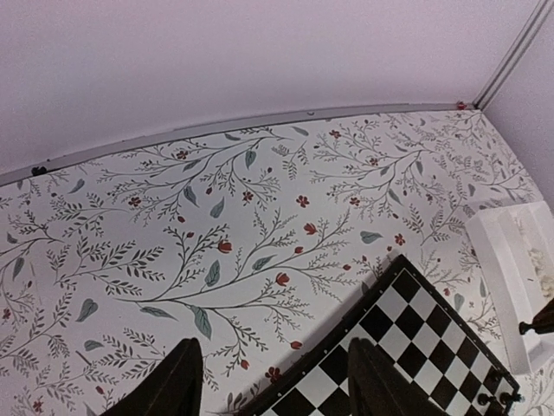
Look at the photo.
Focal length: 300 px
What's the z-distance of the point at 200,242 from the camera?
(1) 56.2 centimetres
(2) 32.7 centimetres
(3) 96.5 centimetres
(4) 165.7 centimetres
2
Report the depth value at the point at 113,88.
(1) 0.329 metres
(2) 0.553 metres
1
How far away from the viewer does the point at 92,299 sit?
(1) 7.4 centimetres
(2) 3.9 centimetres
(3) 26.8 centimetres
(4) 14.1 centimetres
3
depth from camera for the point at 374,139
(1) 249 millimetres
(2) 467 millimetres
2
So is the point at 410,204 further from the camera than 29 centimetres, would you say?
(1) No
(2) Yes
2
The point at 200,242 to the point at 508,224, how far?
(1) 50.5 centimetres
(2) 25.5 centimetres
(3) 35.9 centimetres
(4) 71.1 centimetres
1
